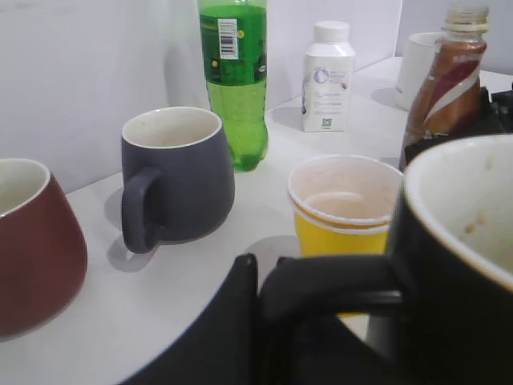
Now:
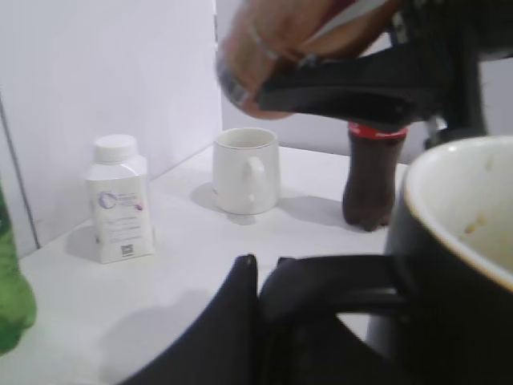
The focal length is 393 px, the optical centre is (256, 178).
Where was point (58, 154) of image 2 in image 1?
[275, 39]
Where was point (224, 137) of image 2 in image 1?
[419, 38]
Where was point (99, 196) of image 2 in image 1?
[315, 71]
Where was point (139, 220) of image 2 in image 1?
[342, 97]
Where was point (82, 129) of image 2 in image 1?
[294, 20]
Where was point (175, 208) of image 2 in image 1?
[358, 103]
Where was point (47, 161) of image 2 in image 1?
[268, 44]
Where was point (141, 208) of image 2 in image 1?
[345, 87]
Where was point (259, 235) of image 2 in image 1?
hidden
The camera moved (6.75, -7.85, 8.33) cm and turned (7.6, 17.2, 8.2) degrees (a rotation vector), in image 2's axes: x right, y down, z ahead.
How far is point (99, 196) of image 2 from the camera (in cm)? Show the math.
In image 1: (315, 71)
Lens distortion: small
Without the rotation = (315, 71) rotated by (-7.6, -17.2, -8.2) degrees = (184, 126)
Shift in x = 184 - 99 = 85 px
Pixels from centre = 184 - 256 = -72 px
Depth = (focal length × move right - pixels from centre × move ahead) / shift = (393 × 6.75 - (-72) × 8.33) / 85 = (2652.75 - (-599.76)) / 85 = 3252.51 / 85 = 38.3 cm
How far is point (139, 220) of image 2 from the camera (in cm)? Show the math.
In image 1: (342, 97)
Lens distortion: small
Without the rotation = (342, 97) rotated by (-7.6, -17.2, -8.2) degrees = (214, 149)
Shift in x = 214 - 139 = 75 px
Pixels from centre = 214 - 256 = -42 px
Depth = (focal length × move right - pixels from centre × move ahead) / shift = (393 × 6.75 - (-42) × 8.33) / 75 = (2652.75 - (-349.86)) / 75 = 3002.61 / 75 = 40.0 cm
